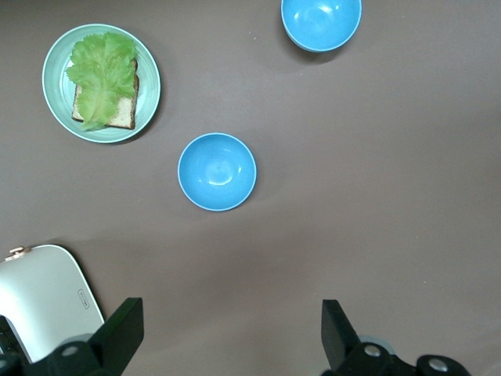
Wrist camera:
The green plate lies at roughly 20.7 inches from the camera.
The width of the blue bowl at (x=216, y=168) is 5.3 inches.
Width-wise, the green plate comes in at 7.8 inches.
